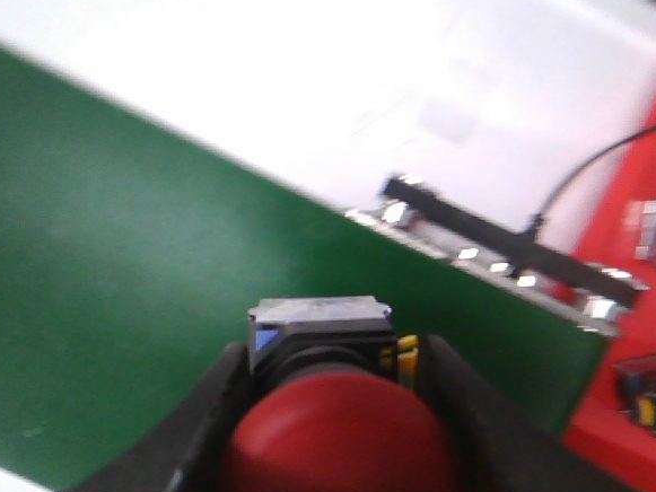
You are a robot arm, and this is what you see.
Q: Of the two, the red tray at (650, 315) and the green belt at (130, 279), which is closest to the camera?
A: green belt
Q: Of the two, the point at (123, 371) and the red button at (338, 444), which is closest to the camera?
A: red button at (338, 444)
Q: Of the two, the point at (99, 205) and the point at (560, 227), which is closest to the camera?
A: point at (99, 205)
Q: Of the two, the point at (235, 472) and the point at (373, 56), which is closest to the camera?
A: point at (235, 472)
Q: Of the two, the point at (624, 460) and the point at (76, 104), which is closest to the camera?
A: point at (76, 104)
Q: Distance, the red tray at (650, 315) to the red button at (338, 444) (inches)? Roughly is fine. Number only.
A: 11
